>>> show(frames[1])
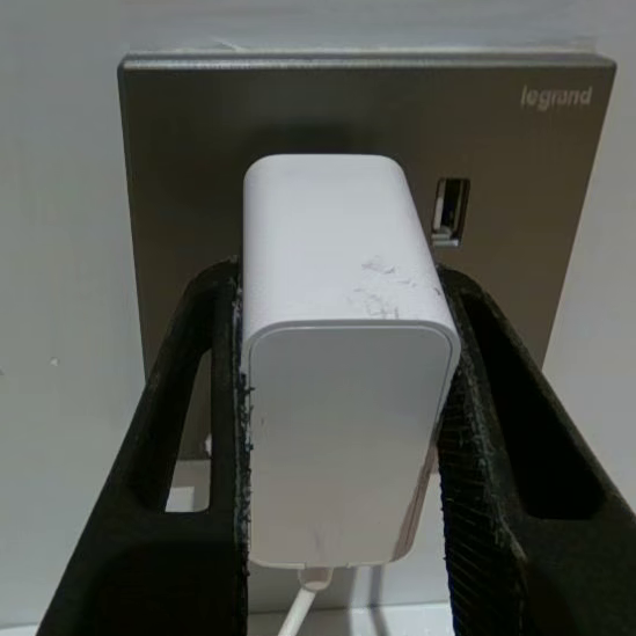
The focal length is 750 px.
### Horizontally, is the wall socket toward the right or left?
left

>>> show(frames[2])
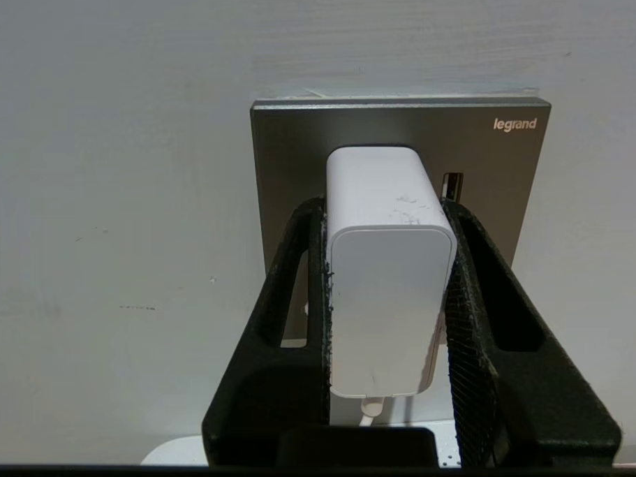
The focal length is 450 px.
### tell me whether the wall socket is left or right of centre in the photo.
right

